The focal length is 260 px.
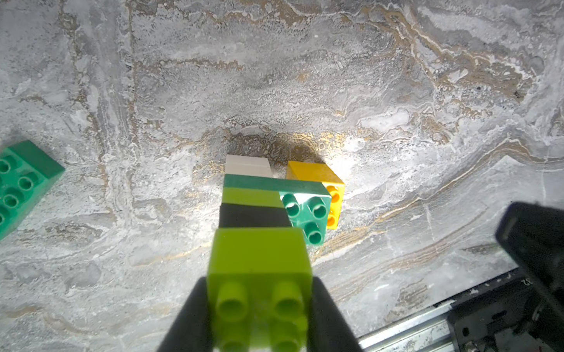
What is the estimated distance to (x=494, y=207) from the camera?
0.252 m

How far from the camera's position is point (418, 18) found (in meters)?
0.184

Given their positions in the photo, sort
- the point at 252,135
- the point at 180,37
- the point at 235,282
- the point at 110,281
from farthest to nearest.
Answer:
1. the point at 110,281
2. the point at 252,135
3. the point at 180,37
4. the point at 235,282

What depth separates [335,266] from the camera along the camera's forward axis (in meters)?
0.248

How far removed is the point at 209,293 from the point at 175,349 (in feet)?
0.050

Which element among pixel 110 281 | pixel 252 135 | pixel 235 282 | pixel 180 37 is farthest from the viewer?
pixel 110 281

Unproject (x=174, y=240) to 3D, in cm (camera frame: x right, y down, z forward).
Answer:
(-8.8, 4.8, 21.3)

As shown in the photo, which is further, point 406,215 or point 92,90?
point 406,215

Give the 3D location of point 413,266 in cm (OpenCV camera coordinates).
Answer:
(12.0, 7.7, 26.2)

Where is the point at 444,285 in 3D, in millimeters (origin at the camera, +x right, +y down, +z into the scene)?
(155, 97, 277)

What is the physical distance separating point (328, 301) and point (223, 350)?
1.33 inches

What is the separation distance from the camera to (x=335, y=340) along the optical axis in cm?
7.1

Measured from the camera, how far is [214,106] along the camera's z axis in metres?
0.182

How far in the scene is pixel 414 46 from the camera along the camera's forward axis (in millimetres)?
190

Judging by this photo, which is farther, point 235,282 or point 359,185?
point 359,185

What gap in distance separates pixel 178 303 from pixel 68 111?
0.170 metres

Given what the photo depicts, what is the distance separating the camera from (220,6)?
0.526 feet

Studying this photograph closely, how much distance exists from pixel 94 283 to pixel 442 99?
1.027ft

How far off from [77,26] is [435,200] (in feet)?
0.979

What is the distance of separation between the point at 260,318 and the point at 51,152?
193 millimetres

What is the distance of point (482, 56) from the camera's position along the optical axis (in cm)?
20.1

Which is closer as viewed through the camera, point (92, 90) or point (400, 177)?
point (92, 90)

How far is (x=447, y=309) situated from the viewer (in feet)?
0.939
